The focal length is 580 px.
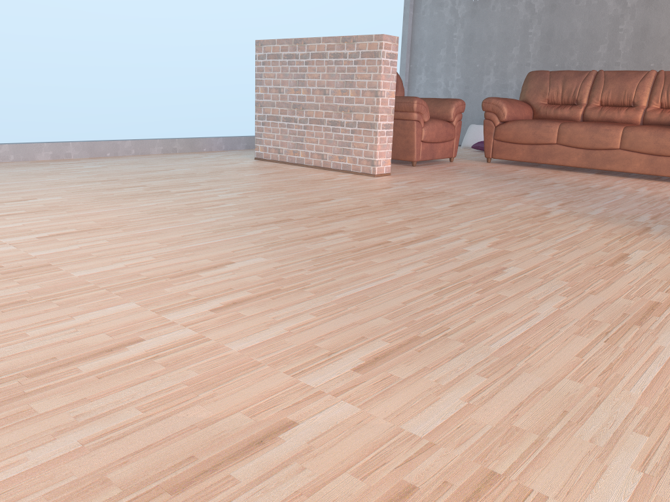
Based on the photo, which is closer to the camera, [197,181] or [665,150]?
[197,181]

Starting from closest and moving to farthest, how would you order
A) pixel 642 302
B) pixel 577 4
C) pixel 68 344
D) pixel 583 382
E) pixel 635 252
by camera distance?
pixel 583 382, pixel 68 344, pixel 642 302, pixel 635 252, pixel 577 4

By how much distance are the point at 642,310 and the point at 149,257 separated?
1664 mm

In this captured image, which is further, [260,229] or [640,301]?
[260,229]

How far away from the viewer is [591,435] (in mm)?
1086

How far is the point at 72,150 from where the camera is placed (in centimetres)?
493

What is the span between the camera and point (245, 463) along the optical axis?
37.9 inches

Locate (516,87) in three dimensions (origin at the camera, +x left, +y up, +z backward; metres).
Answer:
(-2.31, 2.08, -7.39)

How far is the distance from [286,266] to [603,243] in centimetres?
150

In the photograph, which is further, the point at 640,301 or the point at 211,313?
the point at 640,301

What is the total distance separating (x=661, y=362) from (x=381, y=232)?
143 centimetres

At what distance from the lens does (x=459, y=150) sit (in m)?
7.42

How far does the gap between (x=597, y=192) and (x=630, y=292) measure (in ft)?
8.18

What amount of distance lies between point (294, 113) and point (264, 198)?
5.92ft

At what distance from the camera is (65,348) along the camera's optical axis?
1361 millimetres

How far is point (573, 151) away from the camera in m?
5.38

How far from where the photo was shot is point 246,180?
4121 mm

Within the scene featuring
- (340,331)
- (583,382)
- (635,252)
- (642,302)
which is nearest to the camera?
(583,382)

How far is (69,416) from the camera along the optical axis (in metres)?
1.08

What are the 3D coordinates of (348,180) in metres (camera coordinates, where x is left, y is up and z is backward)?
(-0.10, 0.52, -4.29)

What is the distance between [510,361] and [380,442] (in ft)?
1.61

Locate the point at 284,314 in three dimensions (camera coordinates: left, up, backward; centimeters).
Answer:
(14, -18, -162)

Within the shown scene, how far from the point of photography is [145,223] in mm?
2669
